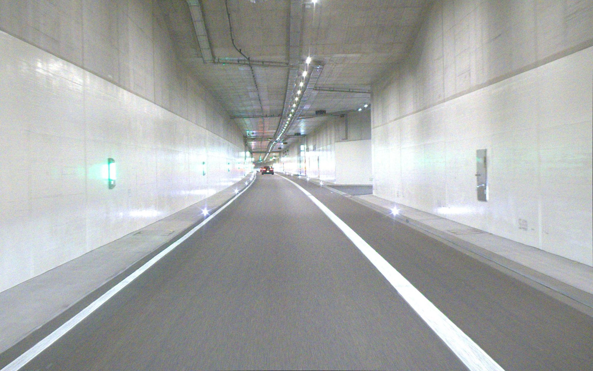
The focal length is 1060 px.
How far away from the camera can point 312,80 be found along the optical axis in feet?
150

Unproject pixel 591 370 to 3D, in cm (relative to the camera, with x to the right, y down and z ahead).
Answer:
(216, 136, 770)

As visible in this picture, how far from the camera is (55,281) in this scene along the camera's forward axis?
1339cm

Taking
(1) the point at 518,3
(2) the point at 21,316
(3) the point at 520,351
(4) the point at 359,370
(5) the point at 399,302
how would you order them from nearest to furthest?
(4) the point at 359,370 < (3) the point at 520,351 < (2) the point at 21,316 < (5) the point at 399,302 < (1) the point at 518,3

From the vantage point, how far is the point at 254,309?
36.0ft

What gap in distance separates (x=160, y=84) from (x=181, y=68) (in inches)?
216

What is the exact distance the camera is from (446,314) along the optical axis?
34.5ft

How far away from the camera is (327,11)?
3005cm

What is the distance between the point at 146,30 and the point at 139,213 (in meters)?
4.50

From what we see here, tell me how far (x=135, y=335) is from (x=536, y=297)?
470cm

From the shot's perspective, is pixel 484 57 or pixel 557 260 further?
pixel 484 57

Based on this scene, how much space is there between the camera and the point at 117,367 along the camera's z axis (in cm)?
793

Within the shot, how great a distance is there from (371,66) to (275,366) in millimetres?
32764

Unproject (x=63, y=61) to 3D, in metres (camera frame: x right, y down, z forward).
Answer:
(-3.36, -1.74, 15.38)

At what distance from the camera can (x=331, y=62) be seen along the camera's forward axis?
120ft

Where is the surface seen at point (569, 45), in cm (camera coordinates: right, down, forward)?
(416, -204, 1596)

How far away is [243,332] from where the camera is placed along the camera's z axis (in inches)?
375

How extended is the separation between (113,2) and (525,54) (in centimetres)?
769

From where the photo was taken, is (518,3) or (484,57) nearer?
(518,3)

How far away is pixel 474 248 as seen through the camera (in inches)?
716

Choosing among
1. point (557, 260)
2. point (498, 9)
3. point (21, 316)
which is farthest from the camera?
point (498, 9)

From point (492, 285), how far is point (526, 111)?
22.9 feet
